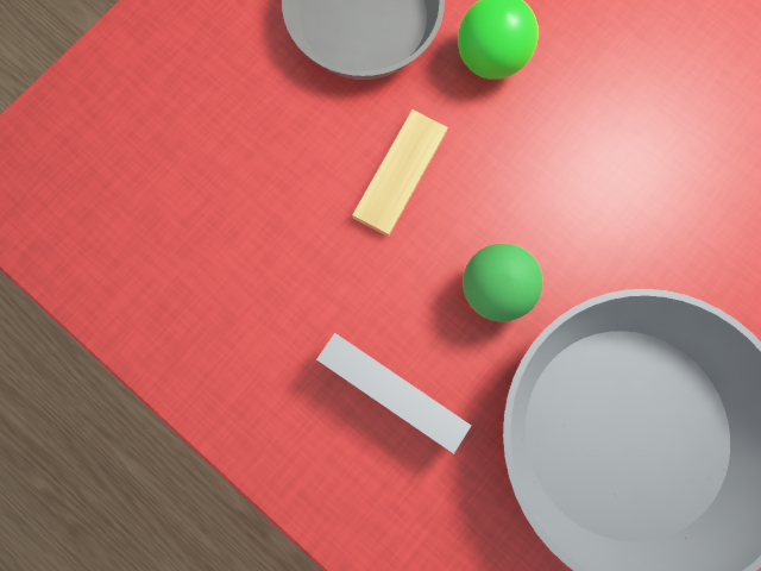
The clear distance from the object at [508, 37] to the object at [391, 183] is 3 cm.
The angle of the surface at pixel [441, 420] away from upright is 90°.
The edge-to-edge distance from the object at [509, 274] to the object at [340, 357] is 5 cm.
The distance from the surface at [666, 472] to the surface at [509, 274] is 13 cm.
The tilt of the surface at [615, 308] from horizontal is 65°.
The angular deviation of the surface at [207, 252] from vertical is 90°.
